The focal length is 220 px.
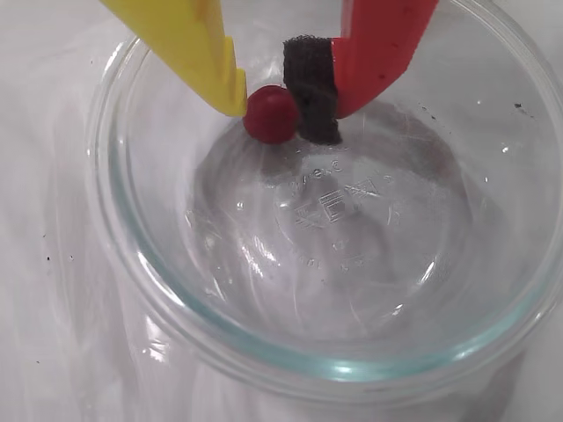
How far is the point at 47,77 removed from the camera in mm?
137

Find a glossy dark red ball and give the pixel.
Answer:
(270, 115)

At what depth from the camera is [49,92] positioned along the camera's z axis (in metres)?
0.137

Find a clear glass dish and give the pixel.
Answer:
(133,265)

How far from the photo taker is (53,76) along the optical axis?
137mm
